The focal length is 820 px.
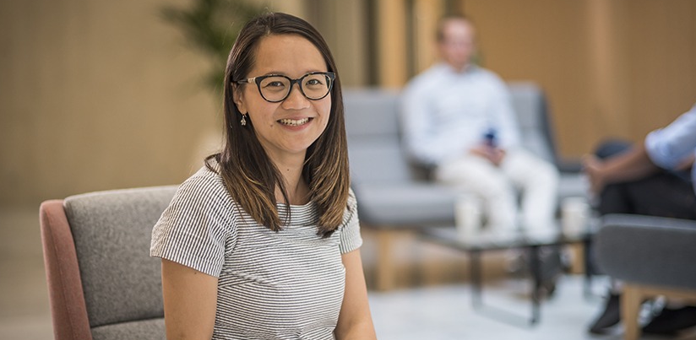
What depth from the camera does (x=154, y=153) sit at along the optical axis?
30.4 ft

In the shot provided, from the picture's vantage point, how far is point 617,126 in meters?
5.63

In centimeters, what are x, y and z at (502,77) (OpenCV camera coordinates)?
(124, -75, 659)

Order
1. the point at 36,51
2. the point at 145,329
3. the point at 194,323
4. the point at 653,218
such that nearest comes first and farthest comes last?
the point at 194,323
the point at 145,329
the point at 653,218
the point at 36,51

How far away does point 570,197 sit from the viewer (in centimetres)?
456

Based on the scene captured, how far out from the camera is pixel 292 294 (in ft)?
4.30

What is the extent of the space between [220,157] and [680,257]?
1.81 m

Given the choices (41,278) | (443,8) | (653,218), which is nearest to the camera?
(653,218)

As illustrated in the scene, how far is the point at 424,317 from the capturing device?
3.63 metres

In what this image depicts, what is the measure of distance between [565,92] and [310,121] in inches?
200

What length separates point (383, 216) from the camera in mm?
4208

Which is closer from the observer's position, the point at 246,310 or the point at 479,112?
the point at 246,310

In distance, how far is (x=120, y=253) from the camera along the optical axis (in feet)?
5.18

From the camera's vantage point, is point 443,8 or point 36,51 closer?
point 443,8

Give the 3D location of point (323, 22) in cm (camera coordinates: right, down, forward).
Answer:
(-25, -152, 841)

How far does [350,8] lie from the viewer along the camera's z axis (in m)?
8.05

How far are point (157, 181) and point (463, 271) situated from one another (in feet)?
17.5

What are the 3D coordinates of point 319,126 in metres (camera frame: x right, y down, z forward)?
(-0.05, -0.07, 1.37)

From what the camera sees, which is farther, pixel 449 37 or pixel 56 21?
pixel 56 21

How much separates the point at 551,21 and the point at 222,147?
5166 millimetres

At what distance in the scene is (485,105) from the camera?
5.06 meters

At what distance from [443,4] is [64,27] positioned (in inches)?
172

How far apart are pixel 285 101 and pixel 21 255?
4799 mm
